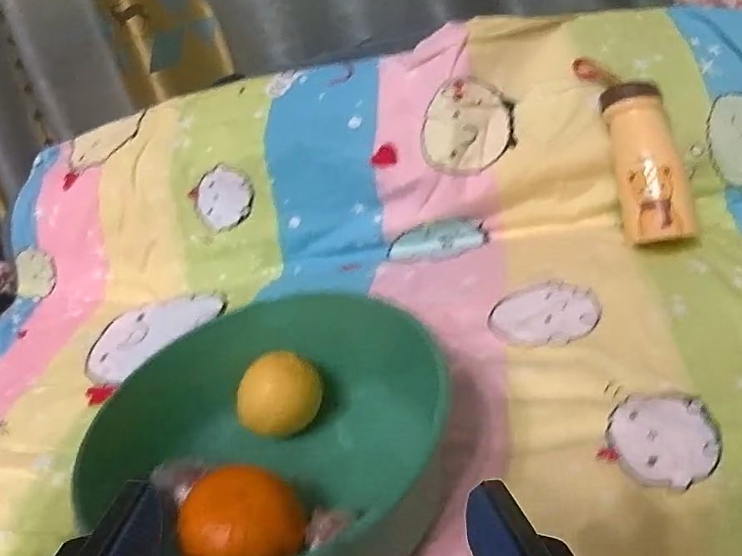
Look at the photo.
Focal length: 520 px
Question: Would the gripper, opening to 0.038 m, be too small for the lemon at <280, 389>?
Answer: yes

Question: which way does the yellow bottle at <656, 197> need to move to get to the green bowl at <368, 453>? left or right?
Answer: left

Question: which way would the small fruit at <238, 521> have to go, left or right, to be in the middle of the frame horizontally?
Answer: right

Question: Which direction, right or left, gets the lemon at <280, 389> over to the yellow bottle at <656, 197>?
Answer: right

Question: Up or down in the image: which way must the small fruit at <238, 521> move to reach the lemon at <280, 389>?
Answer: up

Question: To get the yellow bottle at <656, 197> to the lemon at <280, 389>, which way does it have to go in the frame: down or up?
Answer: down

